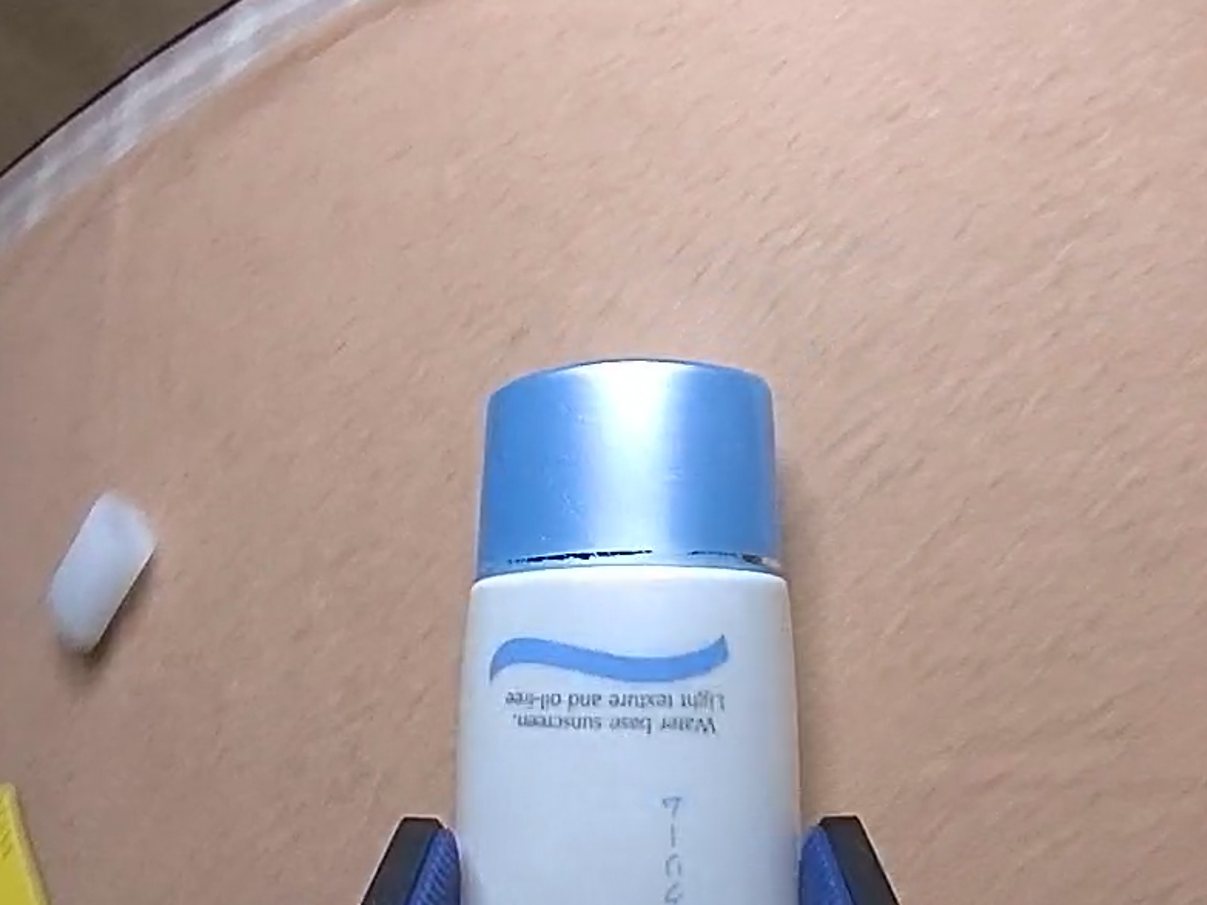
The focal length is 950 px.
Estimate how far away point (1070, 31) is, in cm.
14.2
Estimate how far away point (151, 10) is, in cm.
24.7
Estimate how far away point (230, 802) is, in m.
0.175
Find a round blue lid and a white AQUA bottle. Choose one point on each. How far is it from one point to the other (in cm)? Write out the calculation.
Round blue lid: pixel (640, 457), depth ≈ 11.7 cm
White AQUA bottle: pixel (623, 722), depth ≈ 11.0 cm
Difference across the image ≈ 3.2 cm
Depth difference = 11.7 − 11.0 = 0.7 cm
Straight-line distance = √(difference across the image² + depth difference²) = √(3.2² + 0.7²) = 3.3 cm
